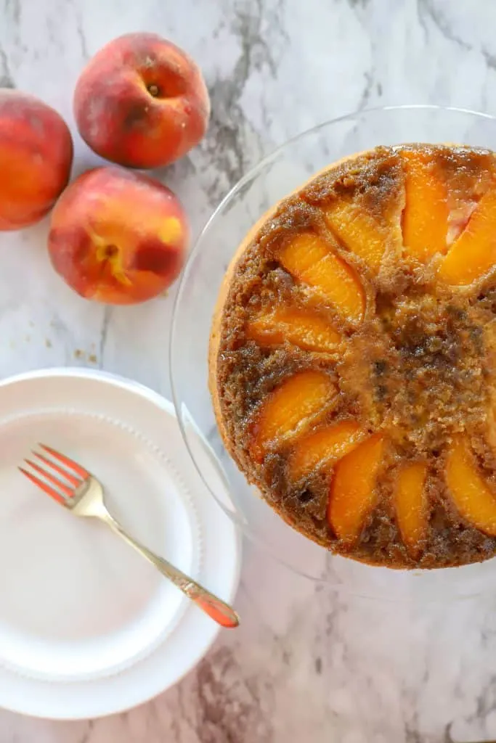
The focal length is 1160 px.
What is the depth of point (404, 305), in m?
0.578
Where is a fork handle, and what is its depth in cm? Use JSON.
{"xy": [181, 580], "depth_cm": 64.8}
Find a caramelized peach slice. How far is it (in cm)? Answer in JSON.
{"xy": [424, 208], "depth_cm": 57.4}
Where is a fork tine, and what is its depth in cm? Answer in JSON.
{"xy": [51, 478], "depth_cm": 66.2}
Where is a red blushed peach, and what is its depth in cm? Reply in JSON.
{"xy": [118, 237], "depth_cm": 63.1}
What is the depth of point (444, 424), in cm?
57.8
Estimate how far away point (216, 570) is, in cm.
66.6
